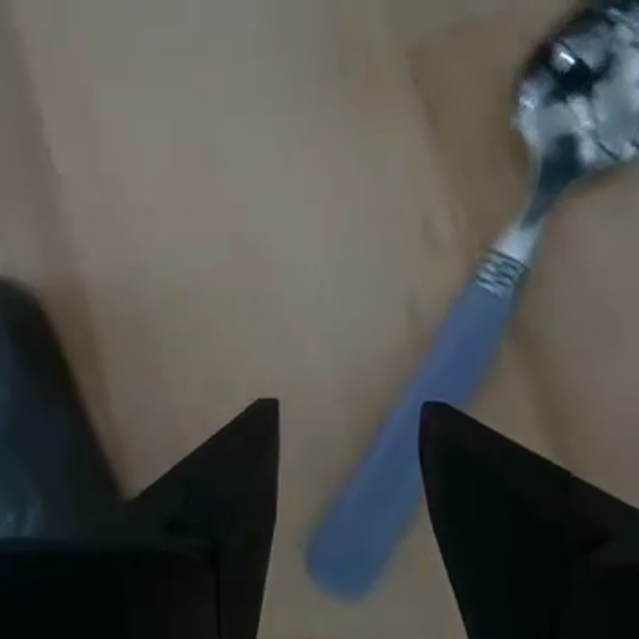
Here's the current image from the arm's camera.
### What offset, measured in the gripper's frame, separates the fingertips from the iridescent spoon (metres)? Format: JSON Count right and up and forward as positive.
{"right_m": 0.058, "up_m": 0.063, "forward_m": 0.049}

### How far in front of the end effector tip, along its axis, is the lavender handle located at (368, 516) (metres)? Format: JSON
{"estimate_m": 0.025}

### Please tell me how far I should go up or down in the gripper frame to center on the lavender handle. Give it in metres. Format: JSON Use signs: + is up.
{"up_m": -0.038}

